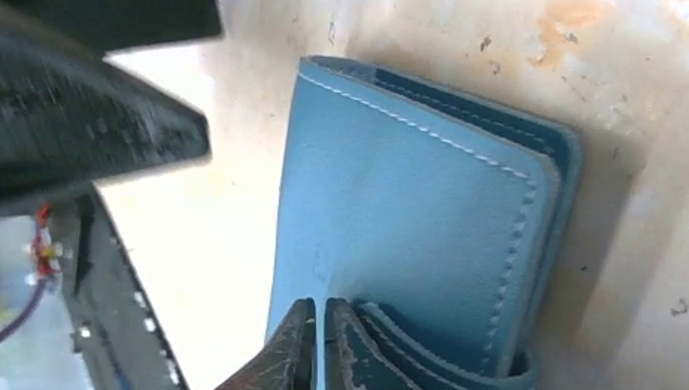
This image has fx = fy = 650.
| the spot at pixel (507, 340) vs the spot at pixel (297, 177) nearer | the spot at pixel (507, 340) |
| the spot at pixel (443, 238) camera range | 11.8 cm |
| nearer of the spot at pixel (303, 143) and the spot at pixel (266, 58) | the spot at pixel (303, 143) |
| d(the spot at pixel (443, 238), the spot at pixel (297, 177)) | 4.9 cm |
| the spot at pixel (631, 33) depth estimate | 10.3 cm |
